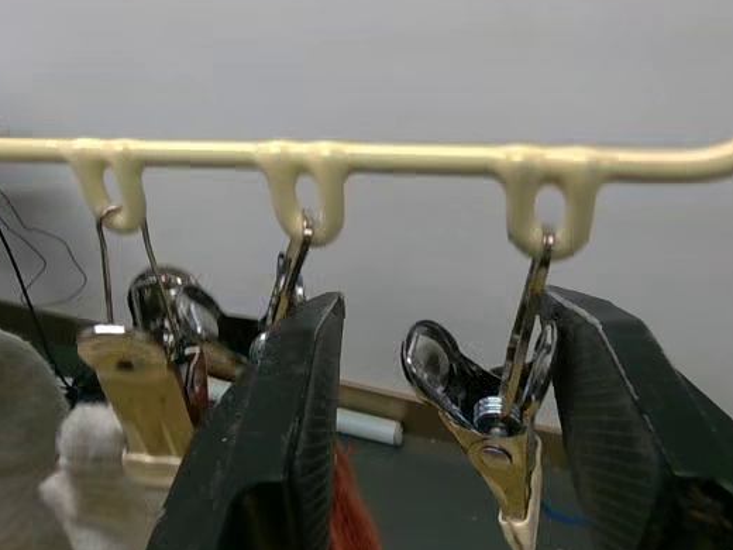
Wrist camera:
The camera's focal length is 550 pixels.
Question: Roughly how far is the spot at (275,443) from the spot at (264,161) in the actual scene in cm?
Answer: roughly 6.1cm

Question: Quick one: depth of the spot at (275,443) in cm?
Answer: Depth: 6.4cm.

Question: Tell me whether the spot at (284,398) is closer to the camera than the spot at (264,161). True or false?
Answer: true

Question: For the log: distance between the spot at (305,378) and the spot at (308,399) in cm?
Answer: About 0.3cm, straight-line.

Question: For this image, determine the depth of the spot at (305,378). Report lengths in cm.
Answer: Estimated at 7.3cm.

